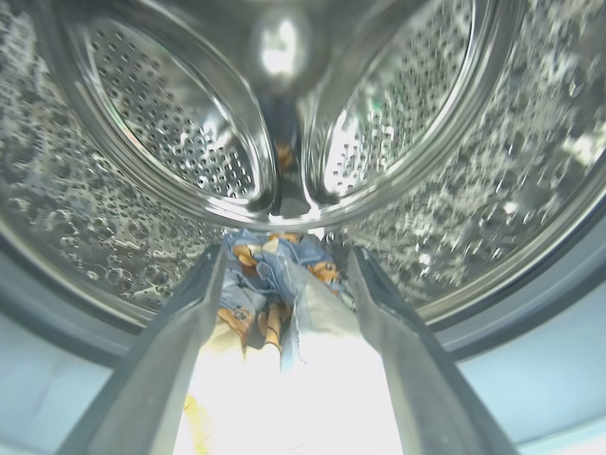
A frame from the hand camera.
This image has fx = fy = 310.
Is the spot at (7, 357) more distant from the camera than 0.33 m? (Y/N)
N

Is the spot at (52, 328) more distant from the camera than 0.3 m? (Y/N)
N

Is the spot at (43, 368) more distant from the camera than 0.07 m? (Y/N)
Y

